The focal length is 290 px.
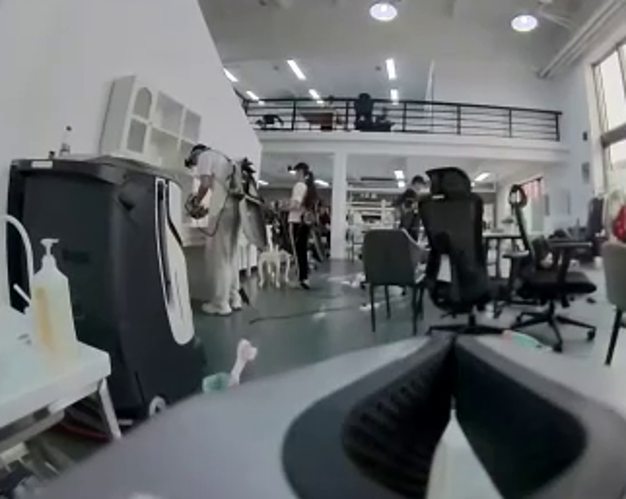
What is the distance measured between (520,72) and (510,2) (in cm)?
174.3

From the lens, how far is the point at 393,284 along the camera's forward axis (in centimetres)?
214.1

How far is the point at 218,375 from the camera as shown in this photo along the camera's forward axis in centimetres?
63.3

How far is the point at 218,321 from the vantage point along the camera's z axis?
109.42 inches

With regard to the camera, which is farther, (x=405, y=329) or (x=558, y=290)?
(x=405, y=329)

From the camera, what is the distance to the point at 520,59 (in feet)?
15.192

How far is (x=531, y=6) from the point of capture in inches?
144.34

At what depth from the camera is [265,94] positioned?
305.21 inches

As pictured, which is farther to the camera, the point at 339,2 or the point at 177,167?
the point at 339,2

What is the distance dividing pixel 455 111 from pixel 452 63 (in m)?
1.266

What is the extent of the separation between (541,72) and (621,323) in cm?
700.9

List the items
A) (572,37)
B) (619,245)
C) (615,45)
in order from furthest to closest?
1. (572,37)
2. (615,45)
3. (619,245)

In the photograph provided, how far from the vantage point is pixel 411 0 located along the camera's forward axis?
5.032m

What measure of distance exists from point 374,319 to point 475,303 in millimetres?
970

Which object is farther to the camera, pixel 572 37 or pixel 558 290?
pixel 572 37

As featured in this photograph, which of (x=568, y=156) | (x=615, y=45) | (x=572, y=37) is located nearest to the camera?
(x=615, y=45)

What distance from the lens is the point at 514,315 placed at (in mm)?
2195

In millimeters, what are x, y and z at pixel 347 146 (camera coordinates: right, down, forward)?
(646, -2242, 6283)

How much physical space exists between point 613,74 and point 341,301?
6657mm

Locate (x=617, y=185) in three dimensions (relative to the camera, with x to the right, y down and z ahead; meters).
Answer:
(5.563, -1.011, 3.384)

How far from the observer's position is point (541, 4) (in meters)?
3.274

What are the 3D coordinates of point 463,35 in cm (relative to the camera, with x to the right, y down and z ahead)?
(305.3, -495.2, 497.0)

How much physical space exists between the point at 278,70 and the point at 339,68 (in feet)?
5.276
